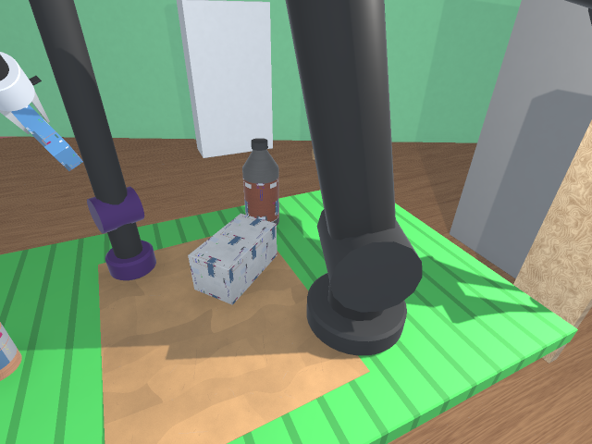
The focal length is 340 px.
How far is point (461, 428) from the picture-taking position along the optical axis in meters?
1.271

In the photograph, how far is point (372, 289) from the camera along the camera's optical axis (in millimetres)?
383

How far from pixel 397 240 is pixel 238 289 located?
0.255 m

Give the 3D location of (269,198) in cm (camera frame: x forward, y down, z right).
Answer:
(63.9, -4.4, -4.9)

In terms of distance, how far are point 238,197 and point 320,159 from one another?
249.7 centimetres

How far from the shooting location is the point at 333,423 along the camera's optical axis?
362mm

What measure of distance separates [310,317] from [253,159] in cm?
30.0

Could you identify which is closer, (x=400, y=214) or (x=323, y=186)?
(x=323, y=186)

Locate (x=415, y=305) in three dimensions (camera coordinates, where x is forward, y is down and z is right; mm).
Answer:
(507, 125, 178)

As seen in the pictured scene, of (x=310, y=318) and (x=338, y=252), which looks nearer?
(x=338, y=252)

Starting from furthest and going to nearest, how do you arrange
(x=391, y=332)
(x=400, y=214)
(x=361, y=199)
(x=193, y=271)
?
1. (x=400, y=214)
2. (x=193, y=271)
3. (x=391, y=332)
4. (x=361, y=199)

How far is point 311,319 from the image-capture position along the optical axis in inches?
17.84

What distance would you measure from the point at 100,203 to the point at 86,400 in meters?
0.249

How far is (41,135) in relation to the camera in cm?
72.5

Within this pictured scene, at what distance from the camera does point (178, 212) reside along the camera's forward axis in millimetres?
2566

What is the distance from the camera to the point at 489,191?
2016 mm

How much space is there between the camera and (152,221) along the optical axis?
2.450 metres

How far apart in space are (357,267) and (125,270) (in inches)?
14.49

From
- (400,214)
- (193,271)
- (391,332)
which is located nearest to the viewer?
(391,332)

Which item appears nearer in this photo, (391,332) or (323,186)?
(323,186)

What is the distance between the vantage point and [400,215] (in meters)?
0.731

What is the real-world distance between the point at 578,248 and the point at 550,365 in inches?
22.52

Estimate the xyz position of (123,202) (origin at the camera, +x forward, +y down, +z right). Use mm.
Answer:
(492, -29, -249)
